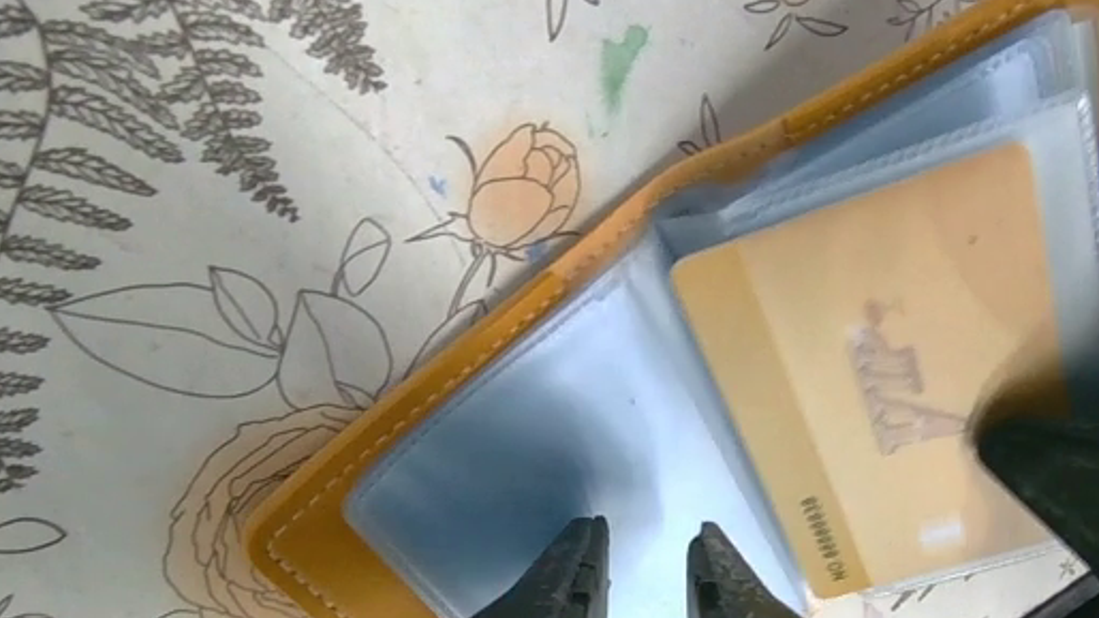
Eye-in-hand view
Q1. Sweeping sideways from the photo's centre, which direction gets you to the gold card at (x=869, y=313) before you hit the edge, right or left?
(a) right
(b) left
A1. (a)

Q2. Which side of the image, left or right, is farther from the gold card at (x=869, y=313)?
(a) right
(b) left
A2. (b)

